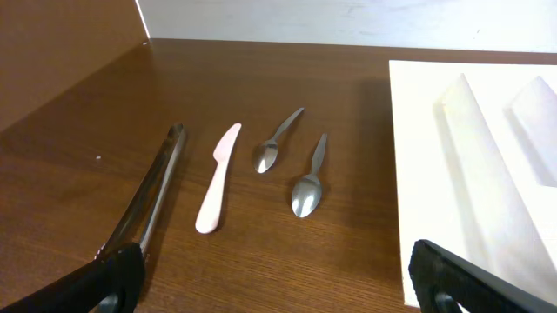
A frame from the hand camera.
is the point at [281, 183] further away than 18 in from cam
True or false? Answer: False.
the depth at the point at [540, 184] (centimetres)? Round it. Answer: 27 cm.
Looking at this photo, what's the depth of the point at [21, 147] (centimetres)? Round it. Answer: 39 cm.
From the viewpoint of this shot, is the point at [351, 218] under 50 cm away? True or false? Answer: True.
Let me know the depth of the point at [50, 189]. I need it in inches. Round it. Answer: 13 in.
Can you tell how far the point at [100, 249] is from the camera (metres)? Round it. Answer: 0.26 m.
